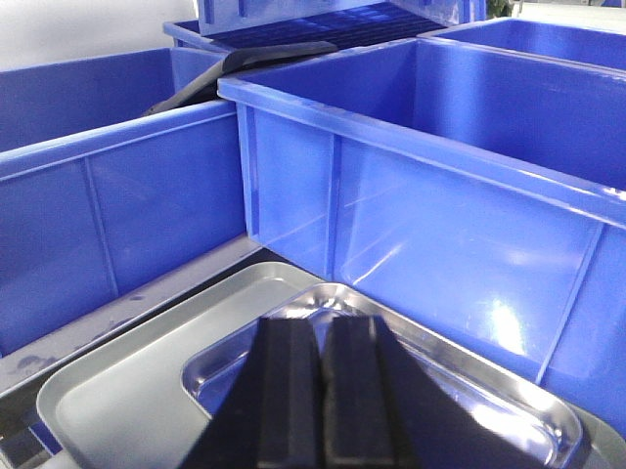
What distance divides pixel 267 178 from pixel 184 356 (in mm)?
182

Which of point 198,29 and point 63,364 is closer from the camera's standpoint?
point 63,364

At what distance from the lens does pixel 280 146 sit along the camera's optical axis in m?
0.436

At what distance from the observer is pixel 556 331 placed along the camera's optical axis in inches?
12.95

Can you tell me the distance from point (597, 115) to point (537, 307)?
0.331 meters

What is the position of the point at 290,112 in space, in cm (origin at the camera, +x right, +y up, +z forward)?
(-1.9, 8.6, 38.9)

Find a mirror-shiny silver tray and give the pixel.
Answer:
[469, 386]

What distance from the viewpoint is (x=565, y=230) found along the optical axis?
296 mm

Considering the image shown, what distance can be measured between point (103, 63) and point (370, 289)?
1.659 feet

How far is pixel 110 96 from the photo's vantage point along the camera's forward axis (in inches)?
27.50

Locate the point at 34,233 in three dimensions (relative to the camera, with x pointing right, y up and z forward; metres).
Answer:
(-0.213, -0.011, 0.370)

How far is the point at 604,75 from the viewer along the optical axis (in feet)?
1.748

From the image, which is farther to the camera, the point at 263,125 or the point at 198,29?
the point at 198,29

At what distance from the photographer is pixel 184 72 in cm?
73.3

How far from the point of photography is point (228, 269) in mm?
485

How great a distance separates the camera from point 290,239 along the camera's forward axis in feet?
1.591

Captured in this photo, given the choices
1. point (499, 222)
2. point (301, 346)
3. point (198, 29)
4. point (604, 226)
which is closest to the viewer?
point (301, 346)

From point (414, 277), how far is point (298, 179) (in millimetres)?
135
